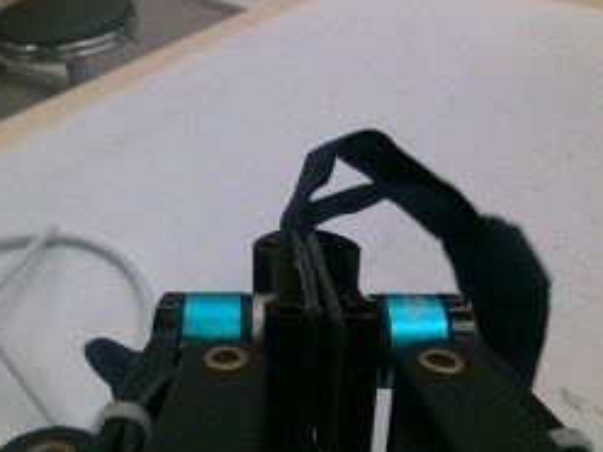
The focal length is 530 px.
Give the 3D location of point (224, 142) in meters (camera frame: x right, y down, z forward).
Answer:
(-0.049, -0.053, 0.335)

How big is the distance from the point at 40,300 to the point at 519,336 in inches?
8.34

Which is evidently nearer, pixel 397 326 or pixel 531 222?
pixel 397 326

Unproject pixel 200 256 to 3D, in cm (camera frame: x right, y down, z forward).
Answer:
(-5.1, 1.5, 26.0)

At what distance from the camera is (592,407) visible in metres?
0.20

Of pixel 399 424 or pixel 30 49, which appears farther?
pixel 30 49

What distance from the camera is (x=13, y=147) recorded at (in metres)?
0.34

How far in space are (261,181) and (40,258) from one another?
0.417ft

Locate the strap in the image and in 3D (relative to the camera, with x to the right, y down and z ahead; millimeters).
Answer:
(414, 202), at (25, -5, 124)

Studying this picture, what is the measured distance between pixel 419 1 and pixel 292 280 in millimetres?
477

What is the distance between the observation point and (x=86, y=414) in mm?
195

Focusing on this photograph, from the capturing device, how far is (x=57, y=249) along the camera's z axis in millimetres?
264

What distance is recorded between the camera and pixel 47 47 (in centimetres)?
104.6

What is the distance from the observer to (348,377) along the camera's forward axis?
0.08 metres

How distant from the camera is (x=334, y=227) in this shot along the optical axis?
0.28 m

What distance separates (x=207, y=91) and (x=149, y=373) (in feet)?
1.10

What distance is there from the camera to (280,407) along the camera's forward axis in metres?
0.08

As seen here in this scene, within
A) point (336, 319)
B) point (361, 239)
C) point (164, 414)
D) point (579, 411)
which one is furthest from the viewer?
point (361, 239)
